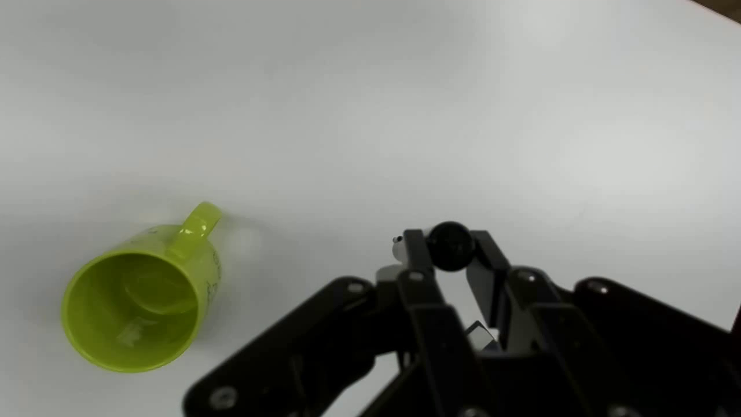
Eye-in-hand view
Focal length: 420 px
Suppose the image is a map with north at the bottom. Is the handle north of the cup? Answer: no
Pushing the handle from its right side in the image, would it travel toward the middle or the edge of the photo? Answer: the edge
